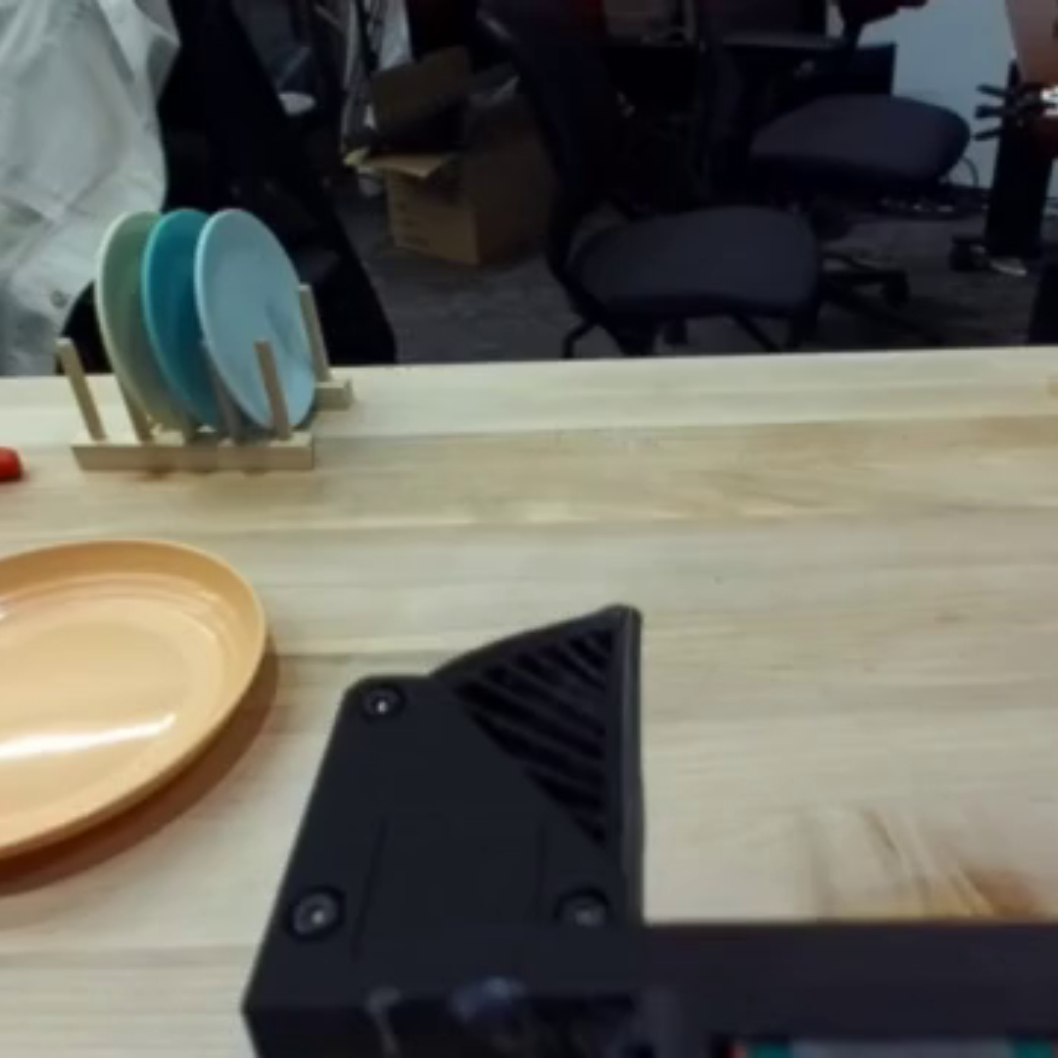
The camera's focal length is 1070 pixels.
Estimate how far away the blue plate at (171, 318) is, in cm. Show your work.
Physical size ≈ 10.2 cm
Opposite edges: (170, 213), (187, 407)
Apparent size = √((187 − 170)² + (407 − 213)²) = 195 px
Distance = focal length × physical size / apparent size = 1070 × 10.2 / 195 = 56.0 cm
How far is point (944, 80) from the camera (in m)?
2.788
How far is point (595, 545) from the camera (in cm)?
47.9
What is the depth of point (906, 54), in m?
2.772
